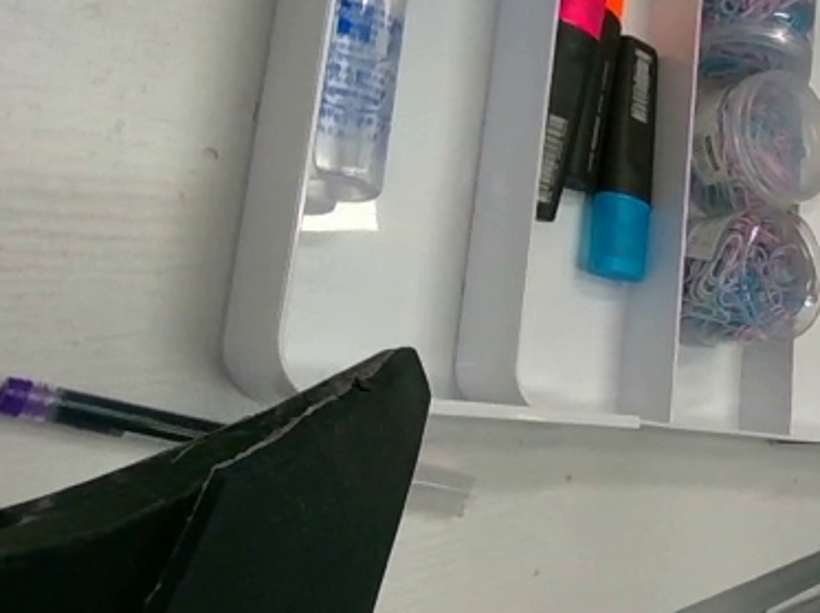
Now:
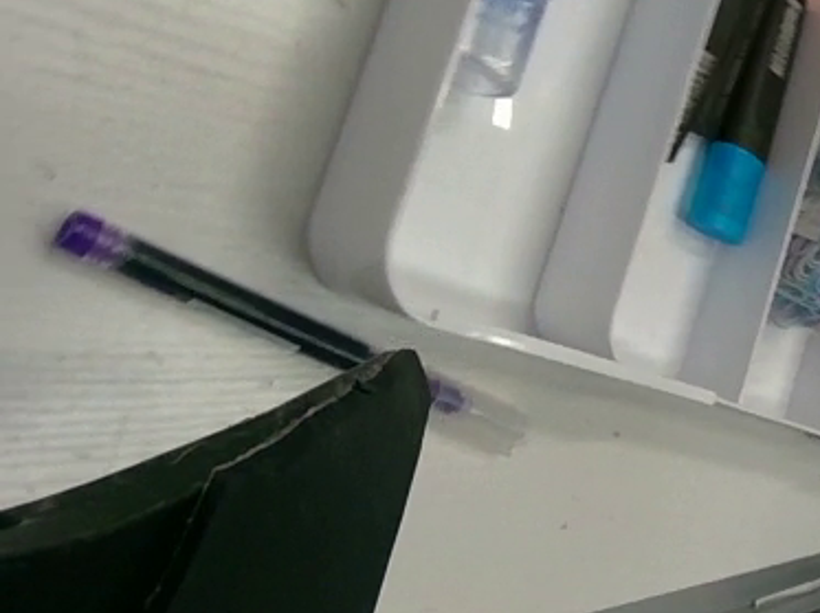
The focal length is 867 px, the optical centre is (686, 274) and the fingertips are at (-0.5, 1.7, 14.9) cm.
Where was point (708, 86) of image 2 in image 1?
[569, 146]
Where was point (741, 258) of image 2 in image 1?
[649, 291]
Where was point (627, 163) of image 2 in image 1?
[508, 229]
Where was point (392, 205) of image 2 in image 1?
[277, 314]
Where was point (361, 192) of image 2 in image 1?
[255, 308]
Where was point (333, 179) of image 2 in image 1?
[234, 303]
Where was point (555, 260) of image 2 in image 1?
[464, 329]
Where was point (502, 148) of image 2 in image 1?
[390, 243]
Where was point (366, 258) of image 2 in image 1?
[272, 364]
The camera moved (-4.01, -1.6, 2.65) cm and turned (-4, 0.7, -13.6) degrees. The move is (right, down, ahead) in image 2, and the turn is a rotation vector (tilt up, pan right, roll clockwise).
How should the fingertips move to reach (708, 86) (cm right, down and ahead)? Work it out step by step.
Match in image 1: (569, 146)
Lens distortion: small
With the camera's turn undone = (569, 146) rotated by (4, -0.7, 13.6) degrees = (598, 58)
Parallax in x = 598 - 708 = -110 px
Pixels from centre = 598 - 686 = -88 px
Depth = (focal length * move right - pixels from centre * move ahead) / parallax = (867 * (-4.01) - (-88) * 2.65) / (-110) = (-3476.67 - (-233.2)) / (-110) = -3243.47 / (-110) = 29.5 cm
Right of the camera = (x - centre x) * depth / focal length = (708 - 686) * 29.5 / 867 = 0.7 cm
Down from the camera = (y - centre y) * depth / focal length = (86 - 274) * 29.5 / 867 = -6.4 cm
Offset = (right, down, depth) - fingertips = (0.7, -6.4, 29.5) - (-0.5, 1.7, 14.9) = (1.2, -8.1, 14.6) cm
Would the fingertips close on that exact spot? no
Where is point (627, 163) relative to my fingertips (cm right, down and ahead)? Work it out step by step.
Match in image 1: (508, 229)
Lens distortion: small
With the camera's turn undone = (508, 229) rotated by (4, -0.7, 13.6) degrees = (519, 126)
Parallax in x = 519 - 627 = -108 px
Pixels from centre = 519 - 686 = -167 px
Depth = (focal length * move right - pixels from centre * move ahead) / parallax = (867 * (-4.01) - (-167) * 2.65) / (-108) = (-3476.67 - (-442.55)) / (-108) = -3034.12 / (-108) = 28.1 cm
Right of the camera = (x - centre x) * depth / focal length = (627 - 686) * 28.1 / 867 = -1.9 cm
Down from the camera = (y - centre y) * depth / focal length = (163 - 274) * 28.1 / 867 = -3.6 cm
Offset = (right, down, depth) - fingertips = (-1.9, -3.6, 28.1) - (-0.5, 1.7, 14.9) = (-1.4, -5.3, 13.2) cm
Would the fingertips close on that exact spot? no
